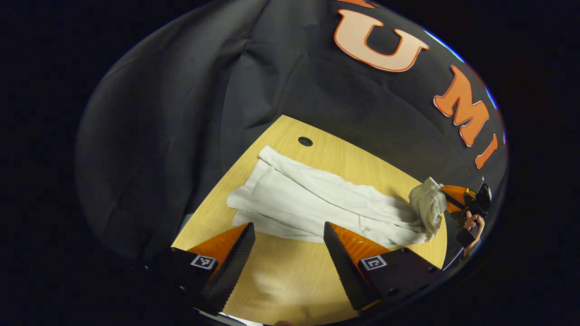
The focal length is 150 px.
The spot at pixel <175, 143> and the spot at pixel <214, 202> differ in depth, and the closer of them is the spot at pixel <214, 202>.
The distance from the camera to the spot at pixel <176, 110> comes out to 0.299 metres.
Going straight from the spot at pixel <367, 218> to the spot at pixel <176, 110> covers 0.636 metres.
In camera coordinates, the spot at pixel <367, 218> has a depth of 0.323 metres.
The depth at the spot at pixel <239, 127> is 0.493 metres.
